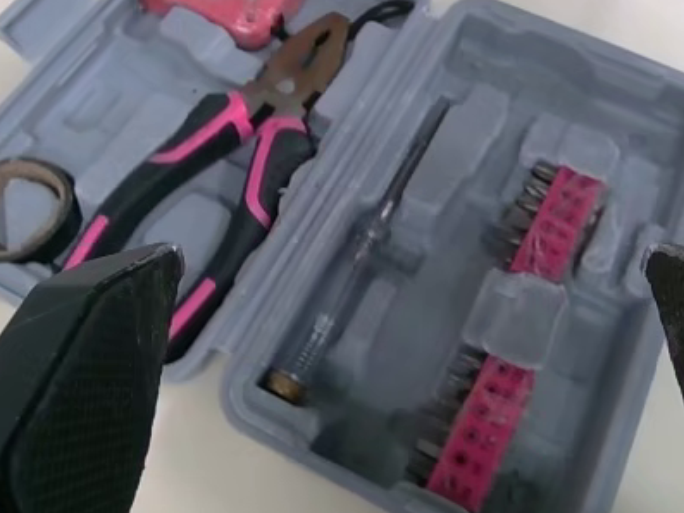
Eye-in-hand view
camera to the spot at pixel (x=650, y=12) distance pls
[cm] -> ~30.3 cm.
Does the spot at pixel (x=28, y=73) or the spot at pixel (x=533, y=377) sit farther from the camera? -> The spot at pixel (x=28, y=73).
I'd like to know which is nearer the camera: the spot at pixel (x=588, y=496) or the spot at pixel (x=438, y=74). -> The spot at pixel (x=588, y=496).
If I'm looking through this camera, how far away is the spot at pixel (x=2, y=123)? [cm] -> ~25.5 cm.
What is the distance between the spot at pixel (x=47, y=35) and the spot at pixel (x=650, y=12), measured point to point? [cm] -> ~26.3 cm.
